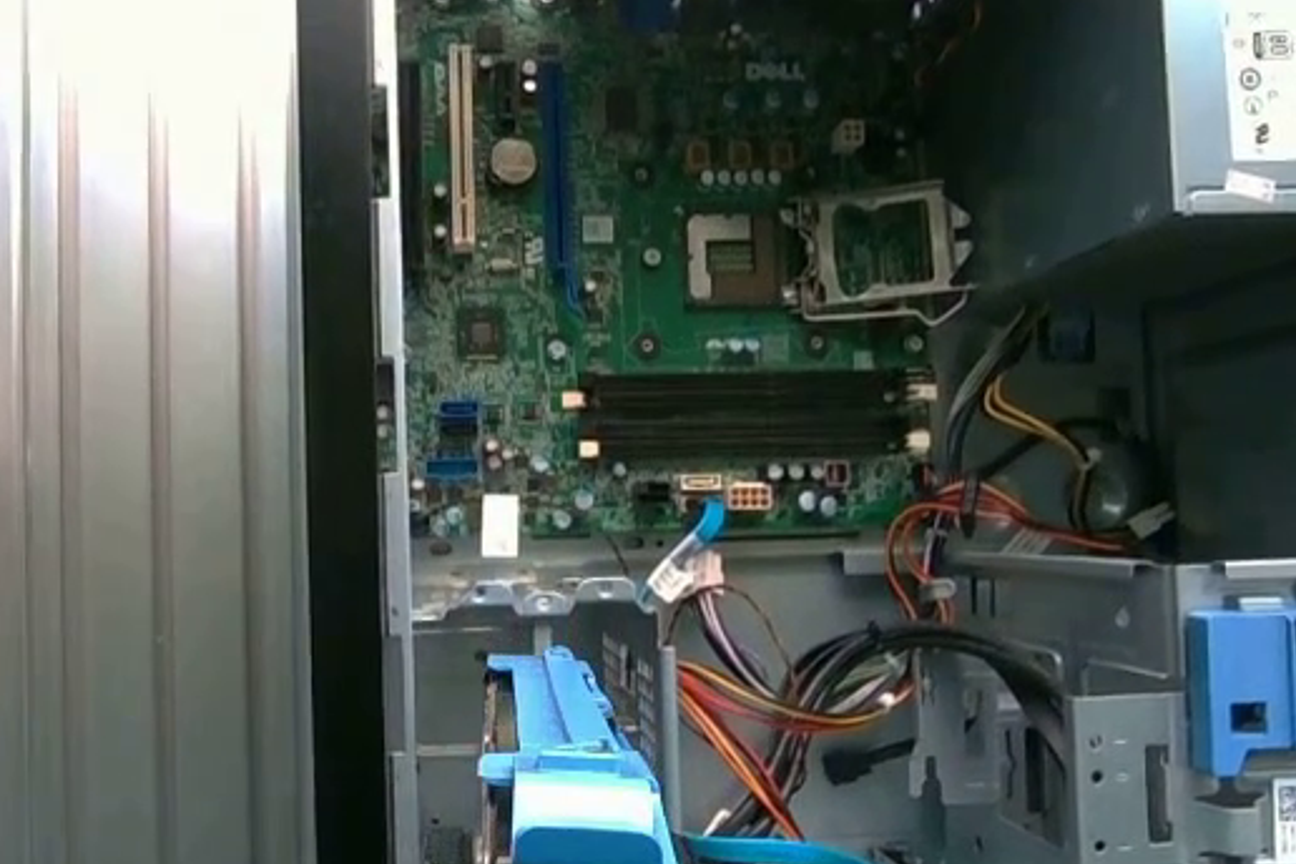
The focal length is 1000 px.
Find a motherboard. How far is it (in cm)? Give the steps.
Pixel: (684, 242)
Opposite edges: (680, 28), (685, 518)
Span in the image = √((685 − 680)² + (518 − 28)²) = 490 px
Physical span ≈ 21.5 cm
Distance = focal length × physical span / span in the image = 1000 × 21.5 / 490 = 43.9 cm
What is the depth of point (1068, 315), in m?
0.446
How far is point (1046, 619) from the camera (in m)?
0.354
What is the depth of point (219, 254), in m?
0.439
